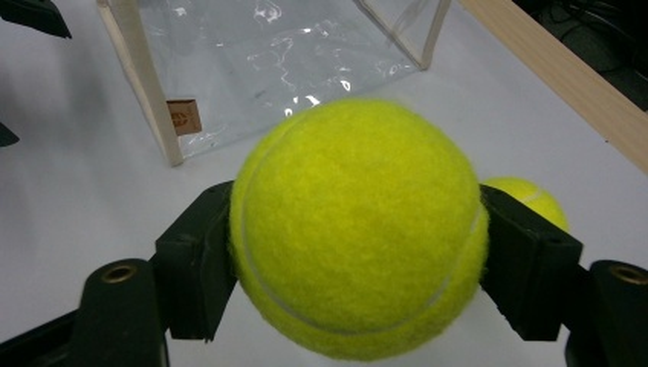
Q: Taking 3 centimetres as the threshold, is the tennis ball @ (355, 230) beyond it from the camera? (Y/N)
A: Y
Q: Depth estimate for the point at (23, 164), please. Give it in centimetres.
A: 24.4 centimetres
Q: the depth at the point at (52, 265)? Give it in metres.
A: 0.213 metres
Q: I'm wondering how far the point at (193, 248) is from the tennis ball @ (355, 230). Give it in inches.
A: 1.3 inches
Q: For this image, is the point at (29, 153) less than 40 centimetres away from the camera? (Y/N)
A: Y
